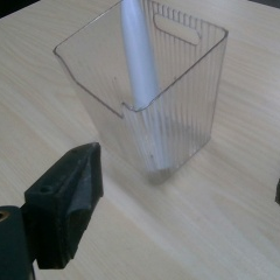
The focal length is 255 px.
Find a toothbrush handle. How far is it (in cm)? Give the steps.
Location: (139, 60)
Edge pixels: (125, 55), (151, 50)
Size in the image = sqrt((151 - 125)^2 + (55 - 50)^2) = 26 px
Physical size ≈ 2.3 cm
Depth = focal length * physical size / size in the image = 255 * 2.3 / 26 = 22.6 cm
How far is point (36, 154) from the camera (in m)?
0.273
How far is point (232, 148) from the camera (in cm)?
25.6
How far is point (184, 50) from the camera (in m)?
0.222
